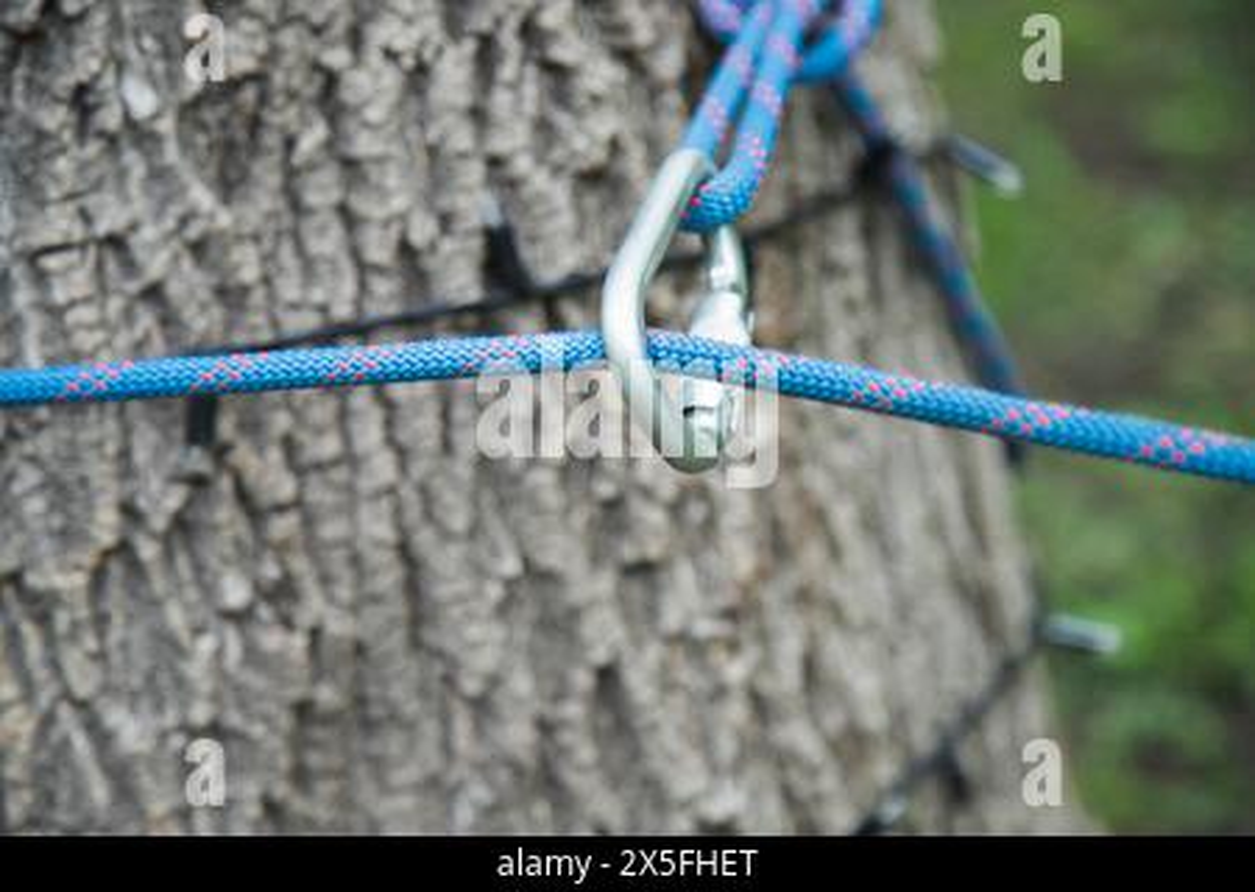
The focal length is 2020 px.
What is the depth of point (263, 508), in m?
0.81
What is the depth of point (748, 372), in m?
0.69
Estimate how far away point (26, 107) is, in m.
0.76
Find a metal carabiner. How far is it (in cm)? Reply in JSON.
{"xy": [712, 319], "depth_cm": 71.5}
